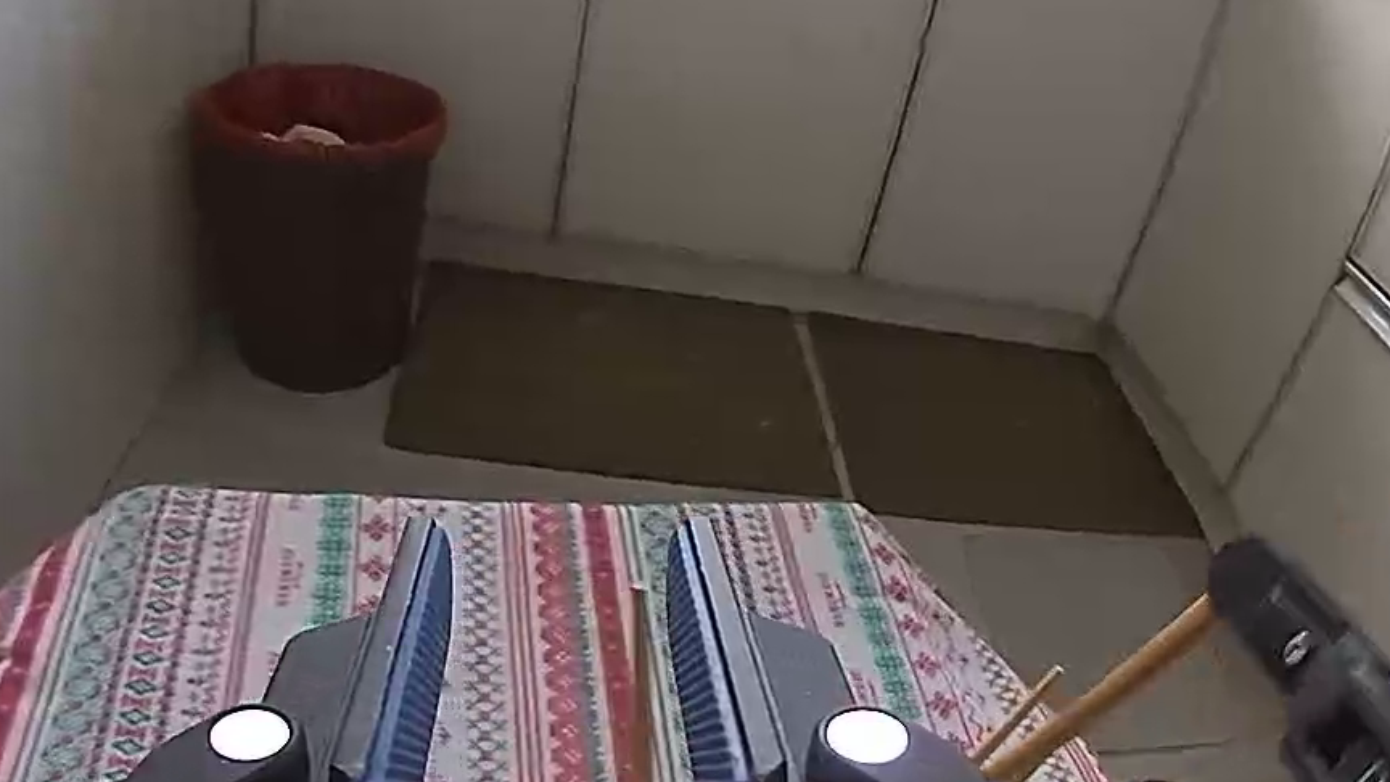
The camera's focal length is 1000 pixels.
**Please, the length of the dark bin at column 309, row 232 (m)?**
0.372

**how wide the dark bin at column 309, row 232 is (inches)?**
9.2

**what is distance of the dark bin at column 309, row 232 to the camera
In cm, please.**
96.1

